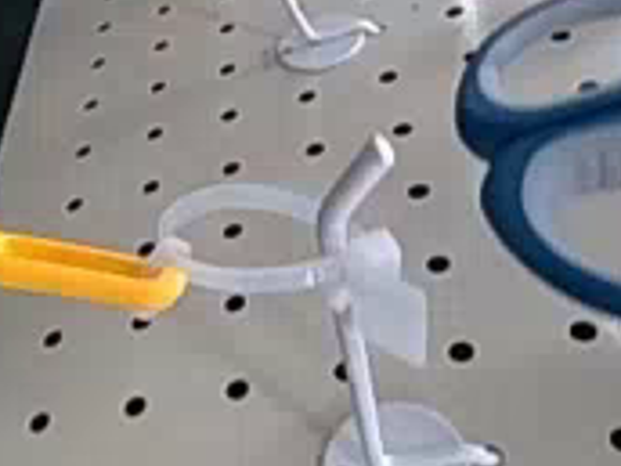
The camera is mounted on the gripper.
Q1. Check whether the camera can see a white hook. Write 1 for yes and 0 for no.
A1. 1

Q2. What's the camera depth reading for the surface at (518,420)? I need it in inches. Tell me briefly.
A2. Measured from the camera, the surface at (518,420) is 7.5 inches away.

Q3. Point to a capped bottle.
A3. I'd need a view that shows the capped bottle, and this one doesn't.

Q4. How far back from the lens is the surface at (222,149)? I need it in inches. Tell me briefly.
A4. The range from the camera to the surface at (222,149) is 11.0 inches.

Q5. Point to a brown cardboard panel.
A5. I can't spot any brown cardboard panel.

